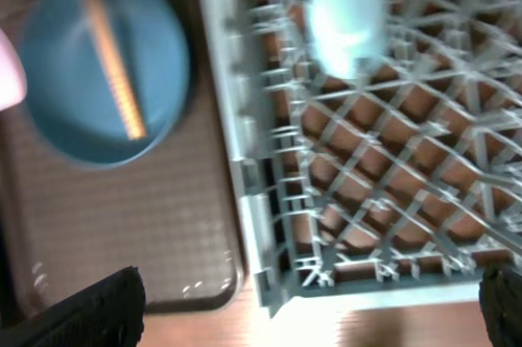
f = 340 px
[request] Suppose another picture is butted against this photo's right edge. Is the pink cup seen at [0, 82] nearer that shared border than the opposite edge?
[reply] no
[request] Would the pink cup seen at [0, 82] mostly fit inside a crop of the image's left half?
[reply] yes
